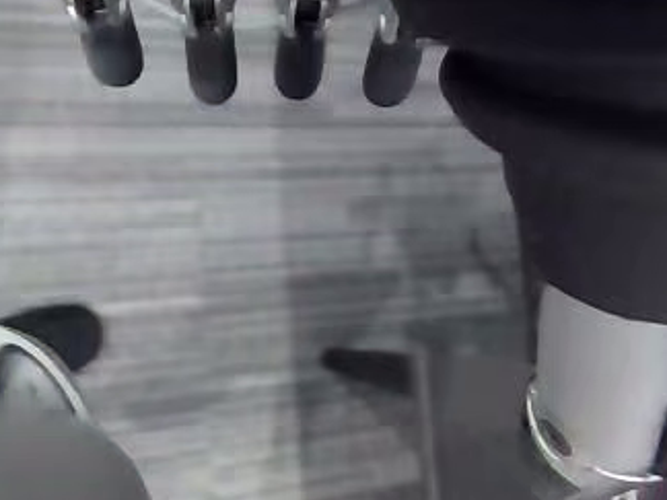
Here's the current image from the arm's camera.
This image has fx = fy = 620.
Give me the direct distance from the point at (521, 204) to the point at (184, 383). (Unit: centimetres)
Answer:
Looks like 56.4 cm.
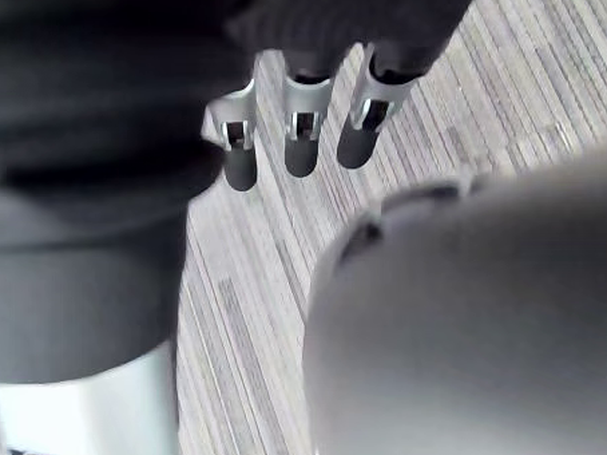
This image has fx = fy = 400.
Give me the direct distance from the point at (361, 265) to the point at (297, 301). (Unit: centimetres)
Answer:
Looks like 61.7 cm.
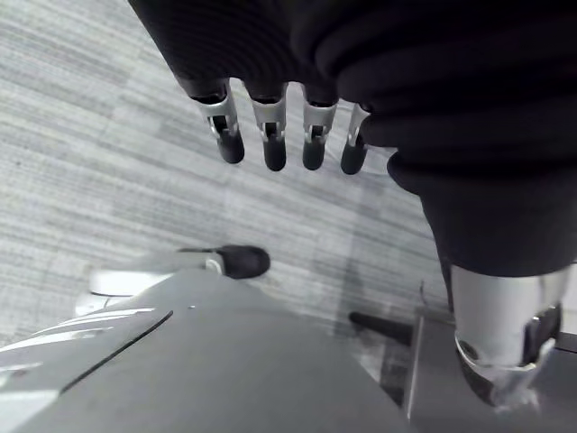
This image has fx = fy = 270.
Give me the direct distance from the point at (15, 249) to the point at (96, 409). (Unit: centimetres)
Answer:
Looks like 57.1 cm.
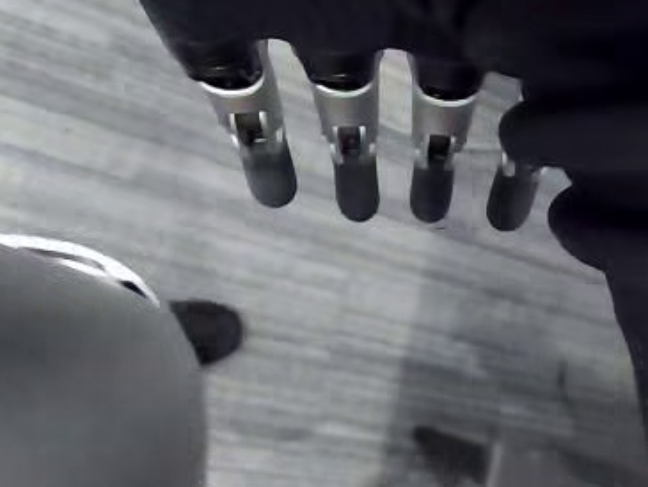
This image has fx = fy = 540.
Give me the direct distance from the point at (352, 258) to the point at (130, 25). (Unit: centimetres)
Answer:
Looks like 34.1 cm.
